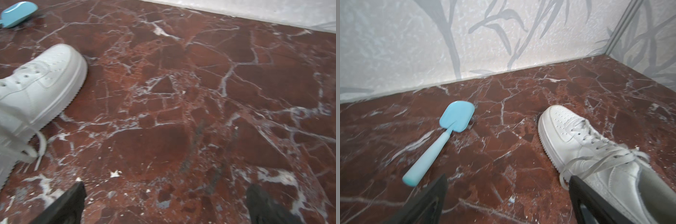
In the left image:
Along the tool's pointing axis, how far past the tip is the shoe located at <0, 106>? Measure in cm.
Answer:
12.0 centimetres
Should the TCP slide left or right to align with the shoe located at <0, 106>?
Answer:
Left
